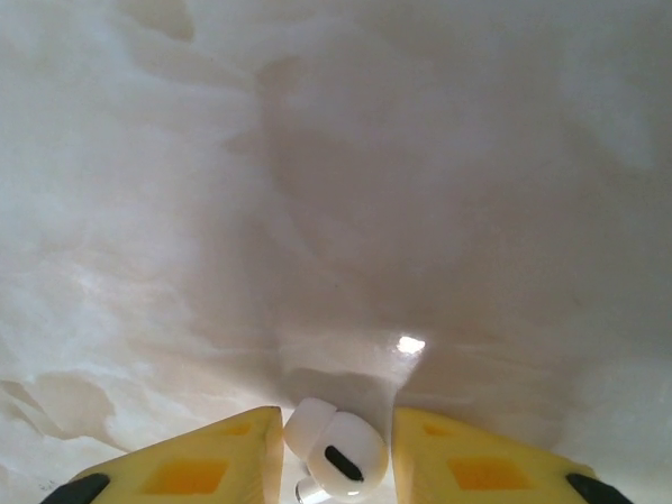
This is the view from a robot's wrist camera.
1. distance from the surface at (652,104) to the surface at (462,417)?
Approximately 6.1 cm
2. Estimate depth: the surface at (257,46).
Approximately 6.8 cm
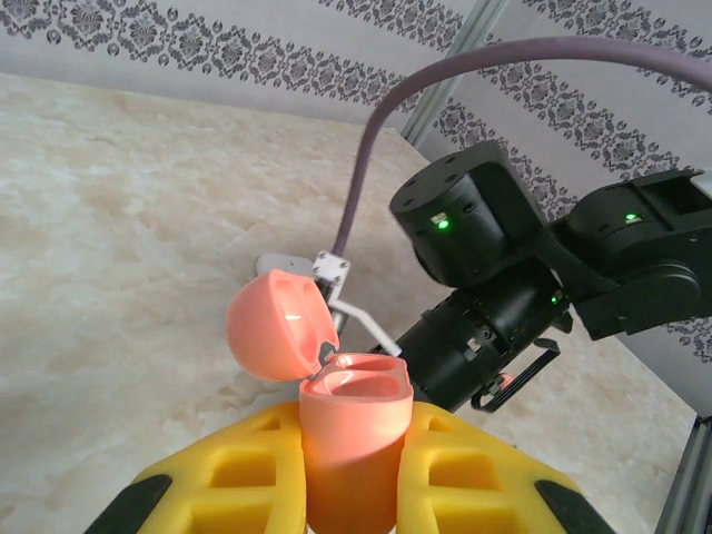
3. distance from the surface at (185,26) to the surface at (648,134)?
Approximately 68.7 cm
4. Estimate depth: the surface at (85,75).
Approximately 51.2 cm
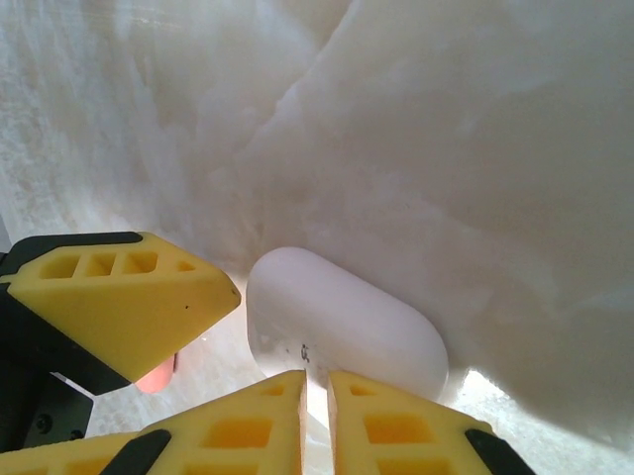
5. distance from the surface at (255,421) to the surface at (196,396)?
Approximately 16.6 cm
6. Estimate depth: the surface at (278,14).
Approximately 10.0 cm
